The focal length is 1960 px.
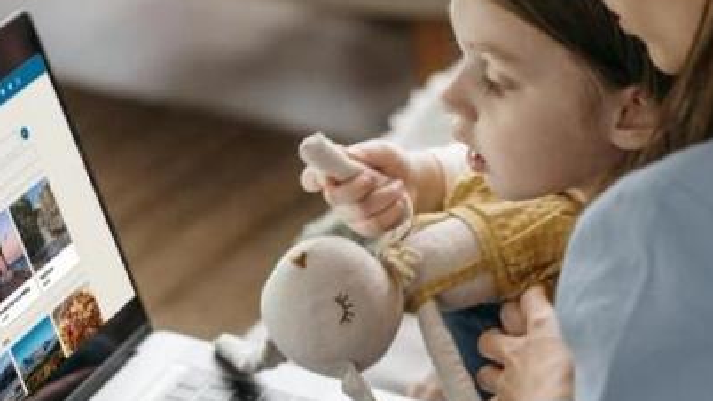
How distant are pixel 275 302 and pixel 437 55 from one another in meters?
1.51

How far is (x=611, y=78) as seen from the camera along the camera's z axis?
4.07ft

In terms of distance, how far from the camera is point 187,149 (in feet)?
9.20

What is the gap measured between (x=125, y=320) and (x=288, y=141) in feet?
4.67

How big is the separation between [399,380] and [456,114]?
1.14ft

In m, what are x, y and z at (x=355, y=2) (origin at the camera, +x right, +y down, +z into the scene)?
(0.00, -0.27, 2.64)

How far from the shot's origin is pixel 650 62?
3.97ft

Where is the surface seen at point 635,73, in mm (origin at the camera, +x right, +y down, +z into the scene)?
(175, -79, 1237)

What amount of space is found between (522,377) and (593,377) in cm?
25

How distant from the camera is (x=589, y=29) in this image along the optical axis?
48.1 inches

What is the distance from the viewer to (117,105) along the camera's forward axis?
291 centimetres

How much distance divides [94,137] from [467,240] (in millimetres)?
1571

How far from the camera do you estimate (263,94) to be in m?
2.95

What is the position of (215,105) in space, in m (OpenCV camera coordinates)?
(-0.21, -0.14, 2.93)

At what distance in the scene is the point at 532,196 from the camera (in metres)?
1.30

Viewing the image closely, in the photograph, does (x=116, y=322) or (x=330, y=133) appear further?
(x=330, y=133)

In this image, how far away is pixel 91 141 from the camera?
2805 mm

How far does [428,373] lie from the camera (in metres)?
1.56

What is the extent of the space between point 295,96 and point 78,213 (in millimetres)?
1582

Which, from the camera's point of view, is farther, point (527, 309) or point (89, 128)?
point (89, 128)

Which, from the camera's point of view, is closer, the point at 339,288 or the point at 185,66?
the point at 339,288
